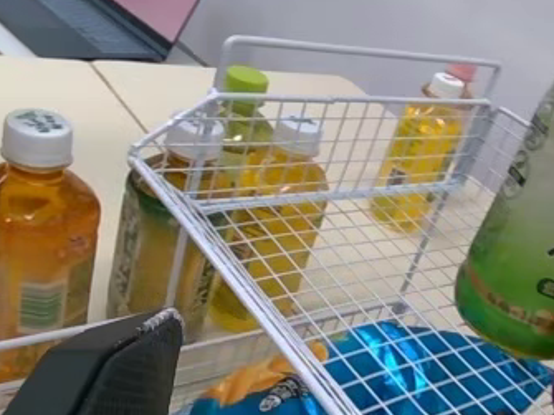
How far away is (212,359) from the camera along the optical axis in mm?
391

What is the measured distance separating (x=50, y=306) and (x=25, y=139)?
0.09 meters

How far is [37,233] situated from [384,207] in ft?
1.21

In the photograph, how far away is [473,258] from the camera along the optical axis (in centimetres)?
25.9

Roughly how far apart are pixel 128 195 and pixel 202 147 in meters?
0.10

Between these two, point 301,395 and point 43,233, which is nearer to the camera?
point 301,395

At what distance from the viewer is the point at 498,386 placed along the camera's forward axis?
28.6 centimetres

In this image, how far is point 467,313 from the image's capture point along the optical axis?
259 mm

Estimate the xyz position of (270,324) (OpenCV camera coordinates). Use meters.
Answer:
(-0.002, 0.035, 0.192)

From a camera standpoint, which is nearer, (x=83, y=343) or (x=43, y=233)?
(x=83, y=343)

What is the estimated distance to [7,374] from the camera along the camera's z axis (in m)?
0.35

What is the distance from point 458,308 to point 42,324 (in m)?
0.21

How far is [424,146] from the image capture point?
0.56 metres

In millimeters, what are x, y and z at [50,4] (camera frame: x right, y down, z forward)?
(-402, -362, 1252)

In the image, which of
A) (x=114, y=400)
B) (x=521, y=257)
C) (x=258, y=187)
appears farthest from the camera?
(x=258, y=187)

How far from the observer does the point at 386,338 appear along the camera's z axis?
0.30 metres

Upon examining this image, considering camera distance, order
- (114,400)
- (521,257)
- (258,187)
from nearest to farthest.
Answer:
(114,400), (521,257), (258,187)

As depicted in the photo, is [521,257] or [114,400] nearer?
[114,400]

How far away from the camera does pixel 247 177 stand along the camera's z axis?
0.39 meters

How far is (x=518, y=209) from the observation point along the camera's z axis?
23.6cm

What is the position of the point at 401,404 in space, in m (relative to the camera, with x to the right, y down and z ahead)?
(0.056, 0.088, 0.279)

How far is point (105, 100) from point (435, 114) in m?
0.34

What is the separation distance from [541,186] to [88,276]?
0.762ft
